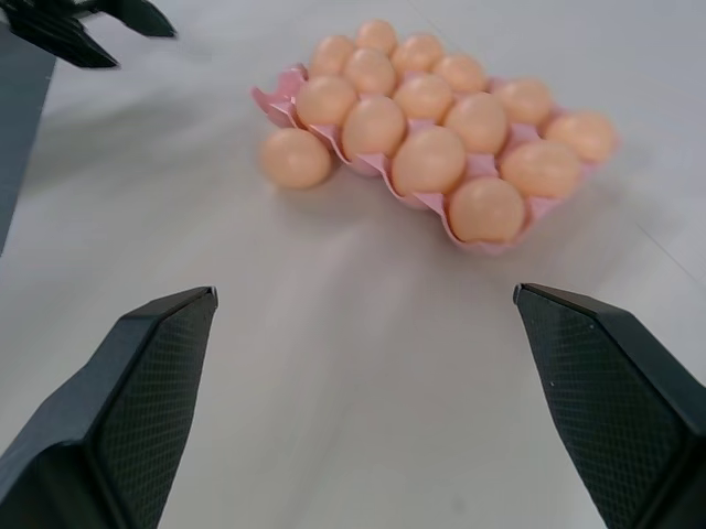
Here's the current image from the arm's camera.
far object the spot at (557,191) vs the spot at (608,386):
The spot at (557,191).
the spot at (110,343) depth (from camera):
7 centimetres.
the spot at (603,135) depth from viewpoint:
25 centimetres.
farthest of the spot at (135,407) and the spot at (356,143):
The spot at (356,143).
